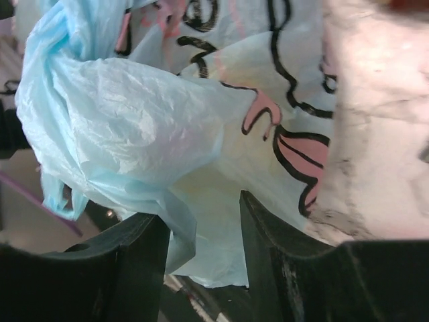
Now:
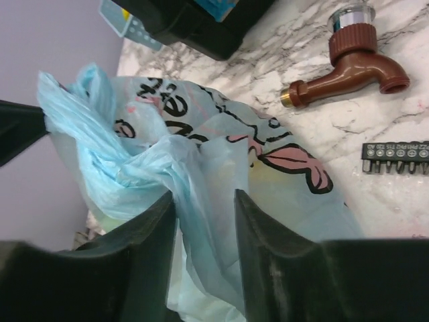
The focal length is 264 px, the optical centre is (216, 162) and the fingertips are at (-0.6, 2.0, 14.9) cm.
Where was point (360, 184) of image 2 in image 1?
[402, 167]
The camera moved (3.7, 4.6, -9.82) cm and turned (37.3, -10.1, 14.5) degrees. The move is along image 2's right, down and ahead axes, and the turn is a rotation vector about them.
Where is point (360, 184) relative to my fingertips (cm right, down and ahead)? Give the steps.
In image 1: (402, 167)
Lens distortion: small
Corrected for the turn = (402, 167) rotated by (-37.3, 10.1, -14.5) degrees = (556, 306)
Shift in x = 556 - 360 = 196 px
Pixels from centre = 556 - 216 = 340 px
Depth = (focal length * move right - pixels from centre * move ahead) / shift = (264 * 3.7 - 340 * (-9.82)) / 196 = (976.8 - (-3338.8)) / 196 = 4315.6 / 196 = 22.0 cm
Right of the camera = (x - centre x) * depth / focal length = (360 - 216) * 22.0 / 264 = 12.0 cm
Down from the camera = (y - centre y) * depth / focal length = (184 - 162) * 22.0 / 264 = 1.8 cm
From the fingertips = (right, down, depth) - fingertips = (12.0, 1.8, 22.0) - (-0.6, 2.0, 14.9) = (12.6, -0.2, 7.1) cm
Between the fingers? no
